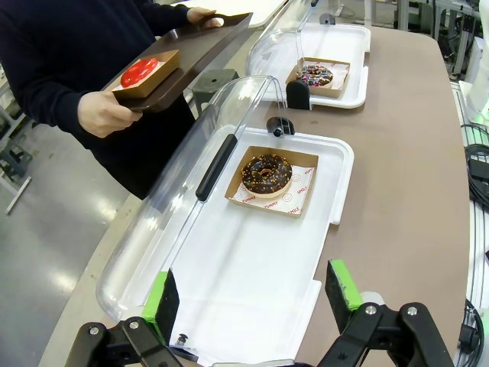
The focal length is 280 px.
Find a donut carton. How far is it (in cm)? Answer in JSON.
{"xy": [289, 202], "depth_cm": 48.1}
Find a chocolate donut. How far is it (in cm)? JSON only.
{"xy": [267, 173], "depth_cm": 49.7}
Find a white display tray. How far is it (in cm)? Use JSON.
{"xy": [243, 261], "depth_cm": 44.0}
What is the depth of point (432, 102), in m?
0.55
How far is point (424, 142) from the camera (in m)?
0.50
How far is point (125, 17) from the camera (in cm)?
49.3
